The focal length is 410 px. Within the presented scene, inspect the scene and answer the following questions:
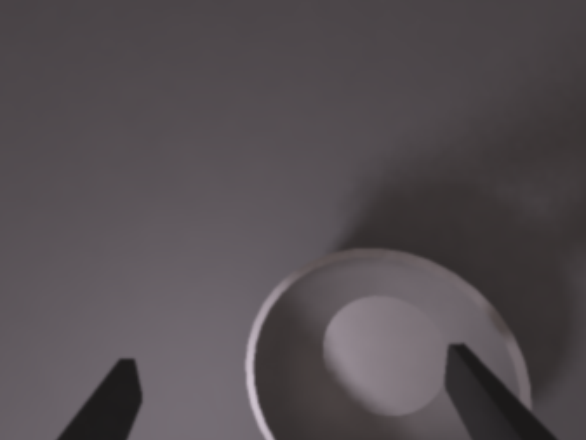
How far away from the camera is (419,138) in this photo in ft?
0.572

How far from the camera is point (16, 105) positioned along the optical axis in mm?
248

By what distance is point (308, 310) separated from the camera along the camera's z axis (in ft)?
0.578

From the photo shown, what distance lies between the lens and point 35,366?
9.67 inches

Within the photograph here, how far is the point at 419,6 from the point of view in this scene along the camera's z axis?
0.572ft

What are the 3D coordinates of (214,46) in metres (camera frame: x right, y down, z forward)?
(-0.040, -0.086, 0.204)

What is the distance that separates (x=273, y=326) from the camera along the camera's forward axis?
0.166 metres

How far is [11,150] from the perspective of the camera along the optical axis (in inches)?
9.82

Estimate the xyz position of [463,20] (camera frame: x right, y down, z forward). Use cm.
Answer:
(6.7, -7.9, 16.9)

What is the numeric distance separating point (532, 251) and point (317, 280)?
0.276 ft

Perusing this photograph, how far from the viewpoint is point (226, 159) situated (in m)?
0.202
